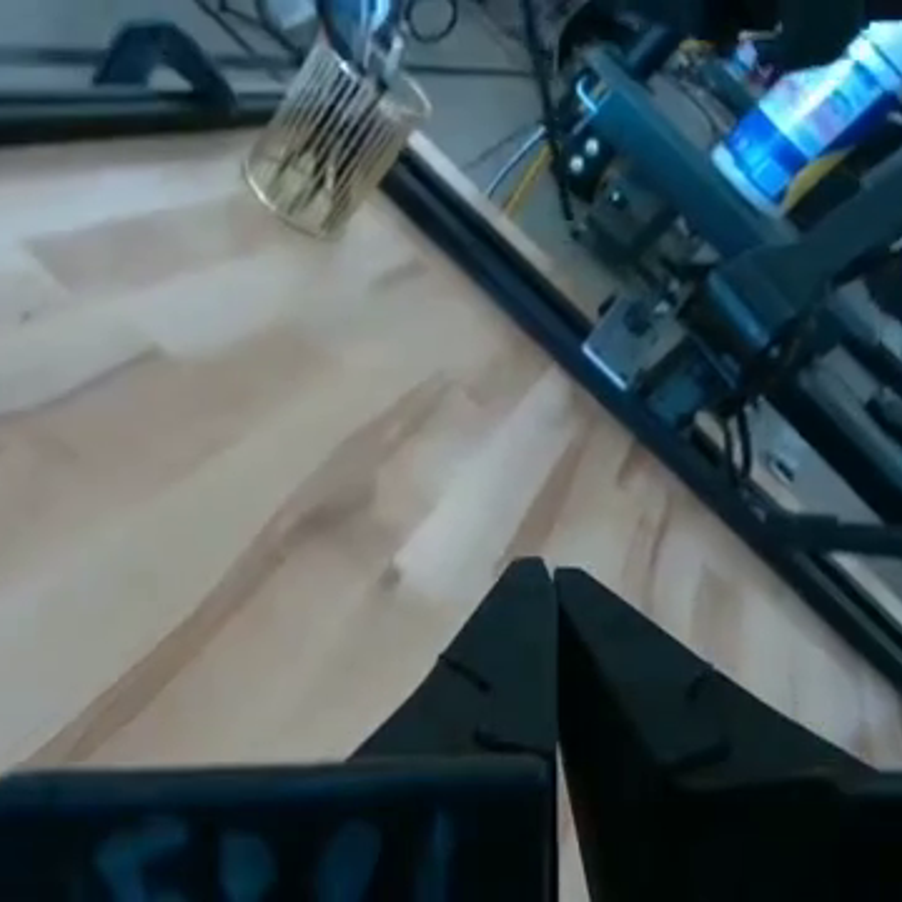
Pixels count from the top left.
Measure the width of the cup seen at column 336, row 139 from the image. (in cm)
Something like 7.3 cm.

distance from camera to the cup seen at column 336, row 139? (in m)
It's roughly 0.496 m from the lens.

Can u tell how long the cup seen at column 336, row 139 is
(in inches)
My estimate is 4.4 in.

